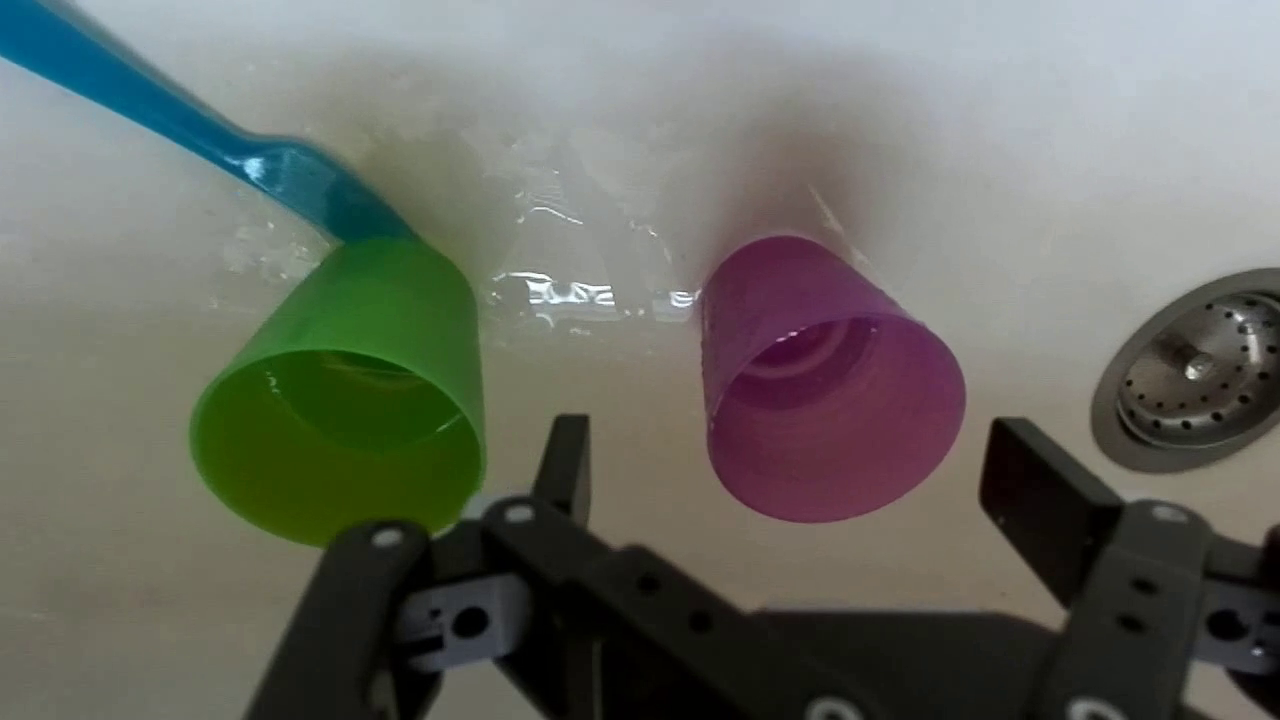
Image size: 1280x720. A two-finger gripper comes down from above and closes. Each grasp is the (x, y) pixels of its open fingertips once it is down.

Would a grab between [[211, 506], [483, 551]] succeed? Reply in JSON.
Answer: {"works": false, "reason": "misses"}

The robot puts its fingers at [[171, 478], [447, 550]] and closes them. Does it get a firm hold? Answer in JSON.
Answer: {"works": false, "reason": "slips"}

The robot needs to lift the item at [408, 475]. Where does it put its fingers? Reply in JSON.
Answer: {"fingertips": [[216, 332], [509, 442]]}

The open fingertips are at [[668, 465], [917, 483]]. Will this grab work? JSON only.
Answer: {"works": false, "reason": "slips"}

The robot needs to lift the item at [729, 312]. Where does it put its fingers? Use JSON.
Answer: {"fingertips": [[687, 443], [953, 317]]}

